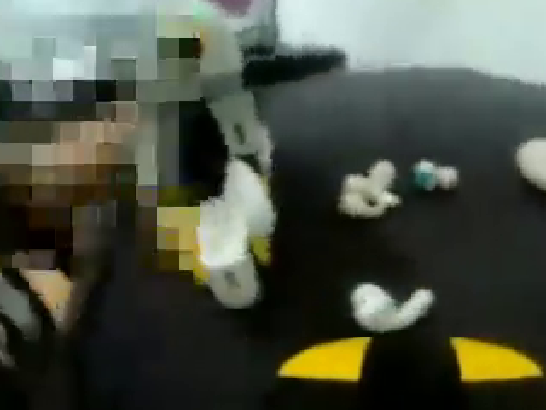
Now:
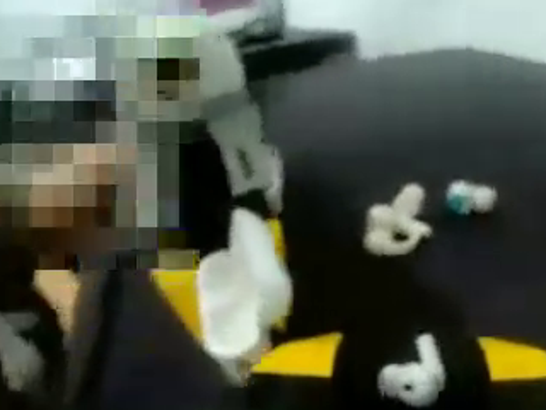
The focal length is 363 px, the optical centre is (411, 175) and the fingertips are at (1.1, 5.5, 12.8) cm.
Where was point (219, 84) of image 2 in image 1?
[218, 65]
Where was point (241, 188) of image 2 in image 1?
[236, 151]
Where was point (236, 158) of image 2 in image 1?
[232, 130]
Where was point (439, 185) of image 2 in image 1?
[408, 163]
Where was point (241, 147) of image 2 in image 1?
[237, 122]
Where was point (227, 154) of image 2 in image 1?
[224, 126]
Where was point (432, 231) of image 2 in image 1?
[400, 201]
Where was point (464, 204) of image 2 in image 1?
[430, 180]
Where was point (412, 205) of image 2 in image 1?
[383, 178]
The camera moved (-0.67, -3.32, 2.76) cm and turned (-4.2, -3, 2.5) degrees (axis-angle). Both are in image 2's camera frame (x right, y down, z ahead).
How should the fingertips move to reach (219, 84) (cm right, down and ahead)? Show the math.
Match in image 1: (218, 65)
Lens distortion: too large to triangulate
Depth ≈ 17.7 cm
Right of the camera ≈ -10.7 cm
Down from the camera ≈ -5.0 cm
From the fingertips = (right, down, depth) - fingertips = (-10.7, -5.0, 17.7) - (1.1, 5.5, 12.8) = (-11.8, -10.5, 4.9) cm
Would the fingertips close on that exact spot? no
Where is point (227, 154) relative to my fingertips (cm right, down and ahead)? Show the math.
Match in image 1: (224, 126)
Lens distortion: too large to triangulate
Depth ≈ 17.9 cm
Right of the camera ≈ -10.0 cm
Down from the camera ≈ -1.1 cm
From the fingertips = (right, down, depth) - fingertips = (-10.0, -1.1, 17.9) - (1.1, 5.5, 12.8) = (-11.1, -6.6, 5.1) cm
Would the fingertips close on that exact spot? no
